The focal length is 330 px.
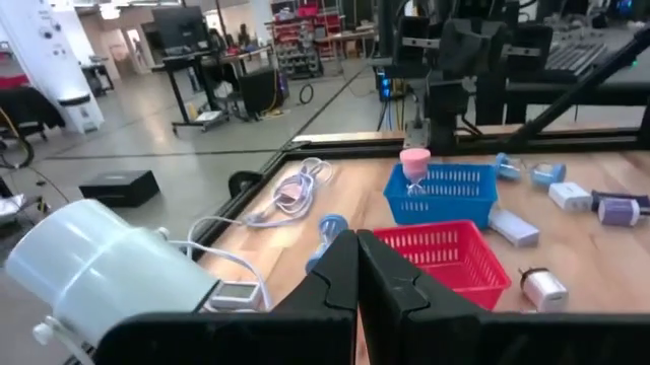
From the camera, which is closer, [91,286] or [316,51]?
[91,286]

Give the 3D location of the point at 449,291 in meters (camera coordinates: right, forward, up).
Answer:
(0.025, 0.066, -0.021)

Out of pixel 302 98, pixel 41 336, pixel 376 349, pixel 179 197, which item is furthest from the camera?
pixel 302 98

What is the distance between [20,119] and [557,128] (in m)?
5.333

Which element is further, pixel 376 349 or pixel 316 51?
pixel 316 51

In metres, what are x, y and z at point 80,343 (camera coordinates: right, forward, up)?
(-0.214, 0.282, -0.137)

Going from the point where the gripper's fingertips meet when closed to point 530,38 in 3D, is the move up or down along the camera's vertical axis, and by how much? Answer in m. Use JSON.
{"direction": "up", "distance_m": 0.205}

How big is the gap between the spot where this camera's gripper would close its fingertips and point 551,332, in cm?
7.5

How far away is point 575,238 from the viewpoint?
42.2 cm

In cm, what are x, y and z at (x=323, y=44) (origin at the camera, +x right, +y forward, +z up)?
(-6.8, 502.4, 216.9)

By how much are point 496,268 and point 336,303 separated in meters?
0.315

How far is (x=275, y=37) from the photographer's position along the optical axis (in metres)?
4.868

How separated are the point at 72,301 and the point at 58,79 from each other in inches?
209.19

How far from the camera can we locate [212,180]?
2.851m

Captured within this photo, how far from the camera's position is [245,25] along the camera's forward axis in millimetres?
4755

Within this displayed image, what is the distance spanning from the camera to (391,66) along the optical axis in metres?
1.047

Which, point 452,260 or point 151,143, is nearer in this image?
point 452,260

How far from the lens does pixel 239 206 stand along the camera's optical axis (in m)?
0.613

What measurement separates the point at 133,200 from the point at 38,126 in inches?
105.96

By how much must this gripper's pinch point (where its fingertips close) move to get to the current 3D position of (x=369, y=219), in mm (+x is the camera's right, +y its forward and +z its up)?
(57, 427, -36)

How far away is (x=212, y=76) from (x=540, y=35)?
14.596 ft

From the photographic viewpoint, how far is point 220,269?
476 millimetres

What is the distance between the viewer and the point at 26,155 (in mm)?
3327

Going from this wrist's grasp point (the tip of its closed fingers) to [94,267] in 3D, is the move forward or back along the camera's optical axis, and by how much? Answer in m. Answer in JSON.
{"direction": "forward", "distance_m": 0.164}

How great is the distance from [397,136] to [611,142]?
41.0cm

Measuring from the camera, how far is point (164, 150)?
12.421 ft

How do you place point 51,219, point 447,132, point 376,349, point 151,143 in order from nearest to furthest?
point 376,349
point 51,219
point 447,132
point 151,143
